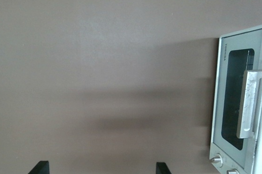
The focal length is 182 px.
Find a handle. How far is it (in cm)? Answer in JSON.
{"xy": [250, 103], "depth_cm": 33.9}
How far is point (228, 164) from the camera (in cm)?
44.8
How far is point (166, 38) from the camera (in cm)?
50.2
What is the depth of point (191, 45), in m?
0.50
